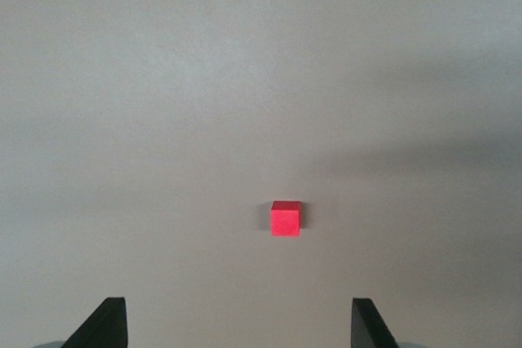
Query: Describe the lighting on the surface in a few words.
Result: dim and uneven, with soft shadows
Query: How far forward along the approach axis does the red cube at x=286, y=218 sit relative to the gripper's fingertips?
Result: 29.7cm
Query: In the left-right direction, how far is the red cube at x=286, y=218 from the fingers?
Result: right: 3.6cm
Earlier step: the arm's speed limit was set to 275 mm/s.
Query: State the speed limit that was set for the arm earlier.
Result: 275 mm/s
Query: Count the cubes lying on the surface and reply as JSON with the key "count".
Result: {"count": 1}
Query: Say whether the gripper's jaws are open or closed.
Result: open
